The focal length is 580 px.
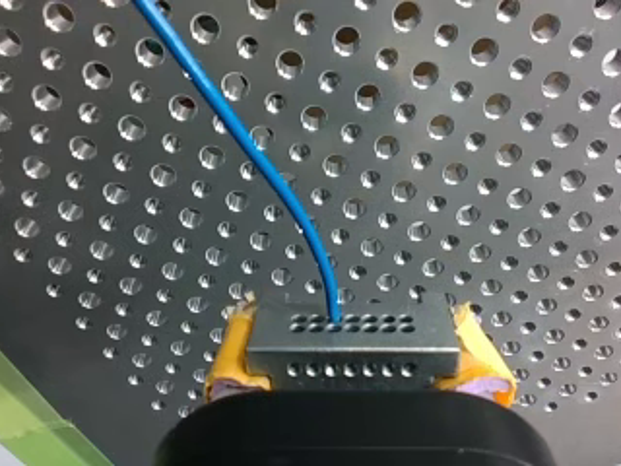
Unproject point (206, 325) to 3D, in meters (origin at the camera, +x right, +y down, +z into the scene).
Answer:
(-0.046, 0.041, 0.262)

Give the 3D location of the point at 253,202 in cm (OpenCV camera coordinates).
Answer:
(-2.2, -1.1, 22.5)

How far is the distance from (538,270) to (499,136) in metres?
0.070

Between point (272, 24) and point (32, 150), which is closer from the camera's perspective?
point (272, 24)

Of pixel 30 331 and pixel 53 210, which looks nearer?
pixel 53 210

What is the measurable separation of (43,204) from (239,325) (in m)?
0.134

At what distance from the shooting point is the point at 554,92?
7.86 inches

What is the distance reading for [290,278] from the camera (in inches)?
9.79

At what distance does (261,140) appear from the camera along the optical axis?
21.2 centimetres

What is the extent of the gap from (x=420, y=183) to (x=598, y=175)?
67 millimetres

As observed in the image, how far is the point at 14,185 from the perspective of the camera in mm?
222

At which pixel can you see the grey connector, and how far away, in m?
[354, 344], 0.112 m

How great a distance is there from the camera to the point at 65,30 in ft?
0.623

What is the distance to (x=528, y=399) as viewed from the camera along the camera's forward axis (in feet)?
0.962

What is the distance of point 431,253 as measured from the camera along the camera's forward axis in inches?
9.35

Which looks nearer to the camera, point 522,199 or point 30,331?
point 522,199

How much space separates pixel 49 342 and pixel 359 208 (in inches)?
6.05

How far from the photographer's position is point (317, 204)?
22.5 cm
